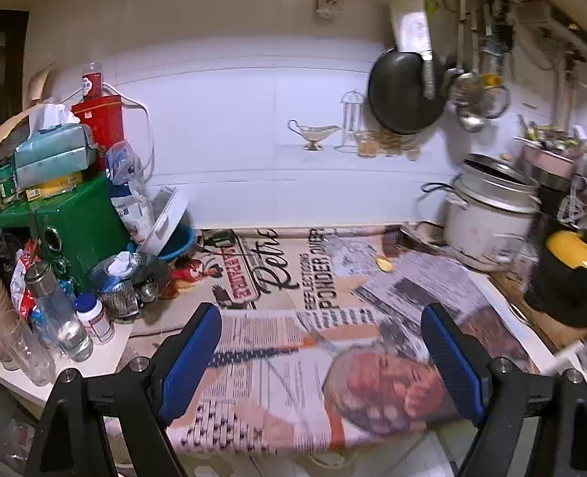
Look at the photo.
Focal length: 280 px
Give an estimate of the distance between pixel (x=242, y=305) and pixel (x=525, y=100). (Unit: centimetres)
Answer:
103.3 cm.
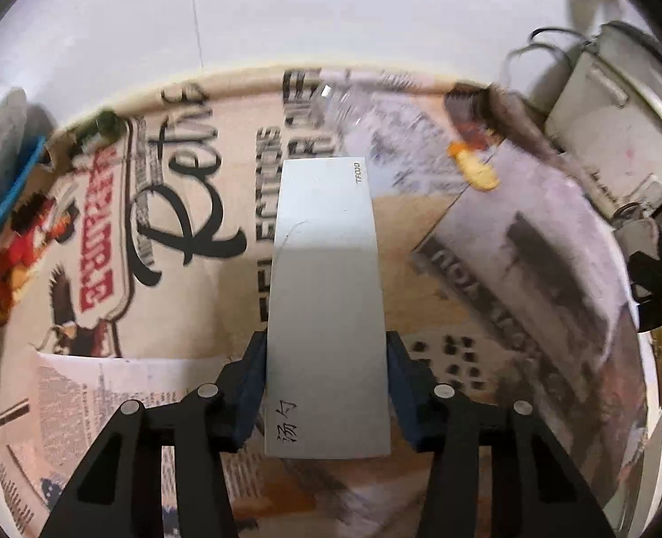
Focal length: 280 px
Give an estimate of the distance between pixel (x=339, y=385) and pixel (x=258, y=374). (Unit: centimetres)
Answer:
3.1 cm.
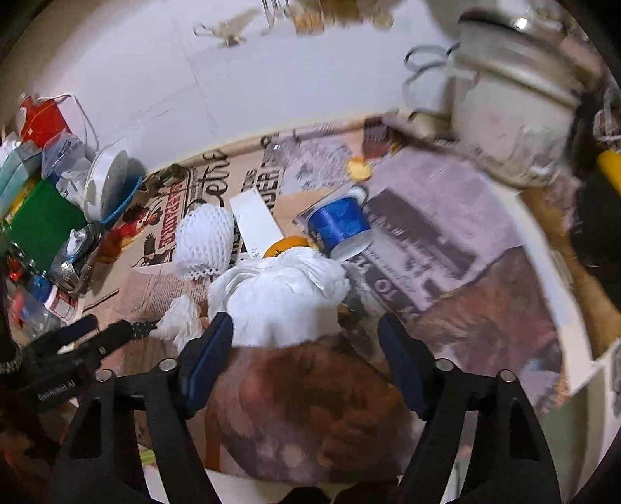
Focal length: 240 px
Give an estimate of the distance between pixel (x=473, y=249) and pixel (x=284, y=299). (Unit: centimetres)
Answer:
23.6 cm.
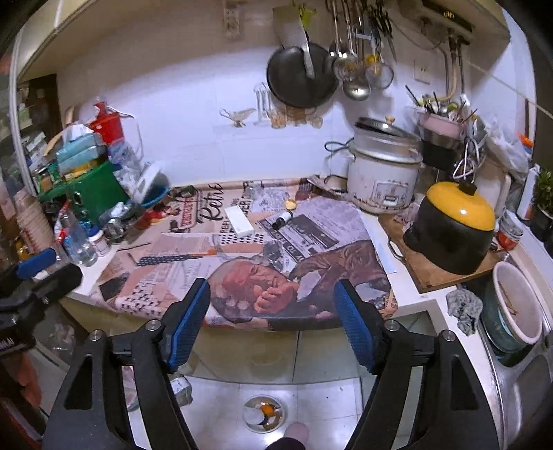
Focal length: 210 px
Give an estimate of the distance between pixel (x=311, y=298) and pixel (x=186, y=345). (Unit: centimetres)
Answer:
36.3 cm.
